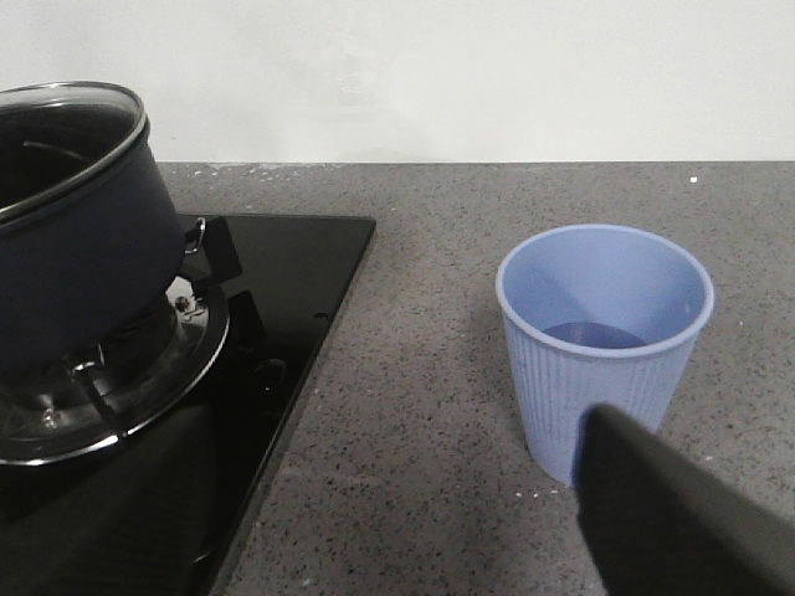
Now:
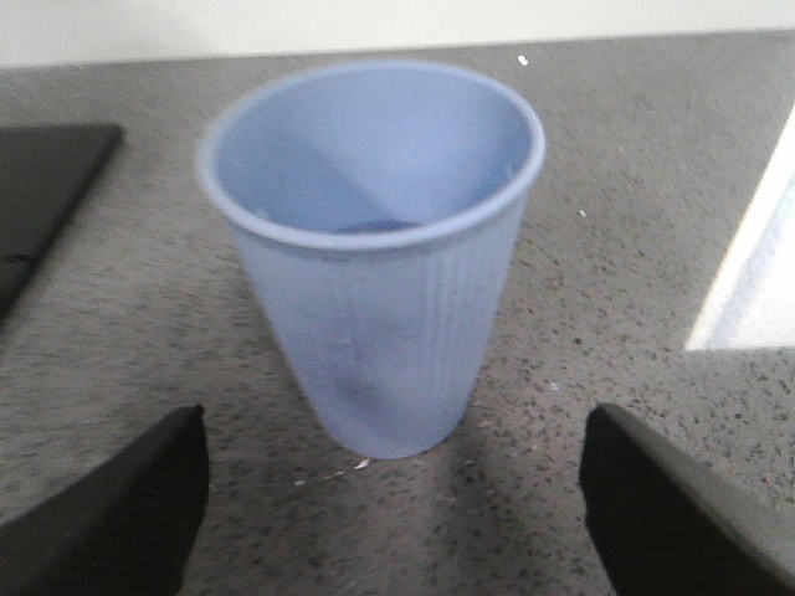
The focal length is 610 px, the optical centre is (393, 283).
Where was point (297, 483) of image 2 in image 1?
[518, 494]
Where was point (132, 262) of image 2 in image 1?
[392, 325]
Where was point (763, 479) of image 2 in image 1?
out of view
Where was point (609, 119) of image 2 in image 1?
[769, 241]
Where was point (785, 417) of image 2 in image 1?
out of view
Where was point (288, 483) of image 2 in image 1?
[513, 493]
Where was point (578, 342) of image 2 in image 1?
[730, 427]
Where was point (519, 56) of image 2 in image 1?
[691, 176]
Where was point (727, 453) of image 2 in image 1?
out of view
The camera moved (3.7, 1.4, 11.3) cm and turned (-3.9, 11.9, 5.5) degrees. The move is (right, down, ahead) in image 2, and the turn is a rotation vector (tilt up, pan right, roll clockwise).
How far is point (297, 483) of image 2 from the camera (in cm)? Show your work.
Match in image 1: (518, 494)
Lens distortion: small
With the camera's turn undone = (518, 494) rotated by (3.9, -11.9, -5.5) degrees = (405, 438)
Shift in x = 405 − 297 = 108 px
Pixels from centre = 405 − 393 = 12 px
Depth = (focal length × move right − pixels from centre × move ahead) ÷ shift = (610 × 3.7 − 12 × 11.3) ÷ 108 = (2257 − 135.6) ÷ 108 = 2121.4 ÷ 108 = 19.6 cm
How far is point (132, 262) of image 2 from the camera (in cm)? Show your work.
Match in image 1: (392, 325)
Lens distortion: small
With the camera's turn undone = (392, 325) rotated by (3.9, -11.9, -5.5) degrees = (266, 290)
Shift in x = 266 − 132 = 134 px
Pixels from centre = 266 − 393 = -127 px
Depth = (focal length × move right − pixels from centre × move ahead) ÷ shift = (610 × 3.7 − (-127) × 11.3) ÷ 134 = (2257 − (-1435.1)) ÷ 134 = 3692.1 ÷ 134 = 27.6 cm
